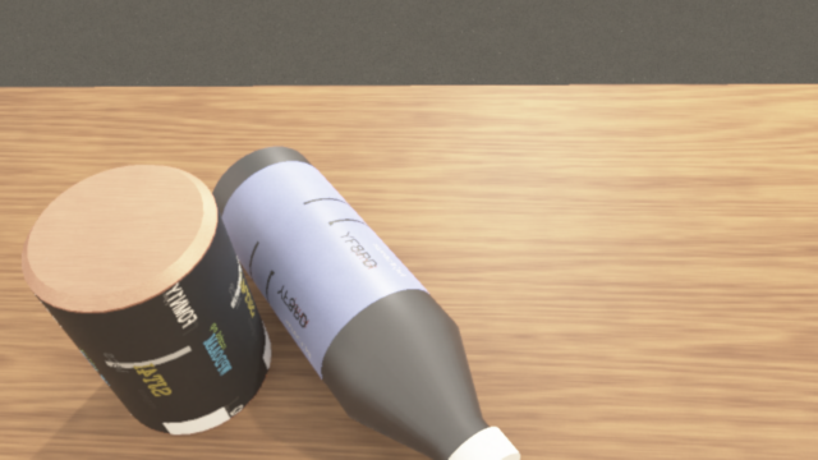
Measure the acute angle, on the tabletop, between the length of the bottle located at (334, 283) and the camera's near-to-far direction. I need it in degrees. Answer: 31°
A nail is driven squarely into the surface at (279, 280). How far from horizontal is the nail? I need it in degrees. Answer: 37°
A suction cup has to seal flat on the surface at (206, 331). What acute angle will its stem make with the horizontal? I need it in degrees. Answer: 0°
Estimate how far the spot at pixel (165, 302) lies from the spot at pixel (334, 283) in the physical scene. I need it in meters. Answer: 0.07 m
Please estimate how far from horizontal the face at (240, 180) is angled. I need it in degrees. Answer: 23°
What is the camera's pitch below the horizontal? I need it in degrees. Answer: 49°
